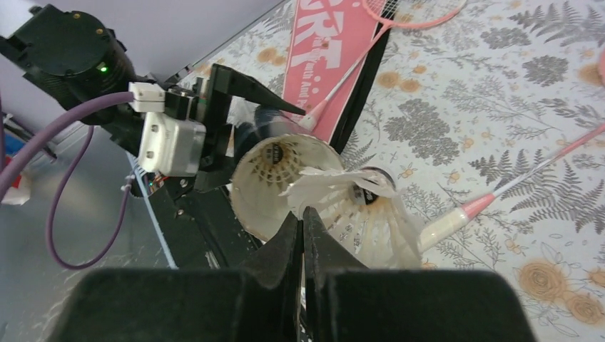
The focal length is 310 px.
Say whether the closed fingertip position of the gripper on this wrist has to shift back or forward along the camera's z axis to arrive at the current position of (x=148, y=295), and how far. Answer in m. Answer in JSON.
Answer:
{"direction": "back", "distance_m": 0.118}

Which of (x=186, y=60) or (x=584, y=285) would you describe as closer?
(x=584, y=285)

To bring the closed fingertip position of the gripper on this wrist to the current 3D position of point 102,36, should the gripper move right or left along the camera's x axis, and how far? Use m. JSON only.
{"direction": "left", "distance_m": 0.156}

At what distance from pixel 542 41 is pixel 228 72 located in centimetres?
50.9

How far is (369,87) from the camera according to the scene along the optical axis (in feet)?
1.764

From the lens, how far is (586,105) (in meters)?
0.415

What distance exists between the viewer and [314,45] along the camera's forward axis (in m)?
0.607

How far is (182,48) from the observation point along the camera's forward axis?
0.780m

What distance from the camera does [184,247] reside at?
491 millimetres

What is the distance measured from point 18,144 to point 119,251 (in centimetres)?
42.3

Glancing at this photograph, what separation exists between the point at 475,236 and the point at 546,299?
0.300ft

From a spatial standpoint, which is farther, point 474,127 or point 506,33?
point 506,33

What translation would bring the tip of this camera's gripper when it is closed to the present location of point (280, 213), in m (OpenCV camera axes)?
(-0.014, 0.005, 0.035)

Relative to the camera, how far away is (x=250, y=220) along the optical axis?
0.556 ft

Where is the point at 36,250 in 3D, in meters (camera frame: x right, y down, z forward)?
(-0.524, 0.148, 0.593)

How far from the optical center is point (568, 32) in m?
0.477

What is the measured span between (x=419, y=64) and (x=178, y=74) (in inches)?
22.47

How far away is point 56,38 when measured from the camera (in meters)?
0.230

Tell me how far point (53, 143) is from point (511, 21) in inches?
39.28

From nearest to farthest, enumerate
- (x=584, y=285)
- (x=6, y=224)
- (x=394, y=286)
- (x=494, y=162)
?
(x=394, y=286) → (x=584, y=285) → (x=494, y=162) → (x=6, y=224)

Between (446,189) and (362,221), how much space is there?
0.294m

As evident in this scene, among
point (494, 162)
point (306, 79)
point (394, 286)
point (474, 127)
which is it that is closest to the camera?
point (394, 286)

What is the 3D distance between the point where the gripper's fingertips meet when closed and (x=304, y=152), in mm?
49

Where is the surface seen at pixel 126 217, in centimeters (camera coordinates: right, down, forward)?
(-32.7, 7.9, 56.0)

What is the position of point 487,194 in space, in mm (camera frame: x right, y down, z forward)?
(237, 25, 399)

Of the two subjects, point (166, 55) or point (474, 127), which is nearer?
point (474, 127)

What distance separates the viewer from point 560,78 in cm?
44.5
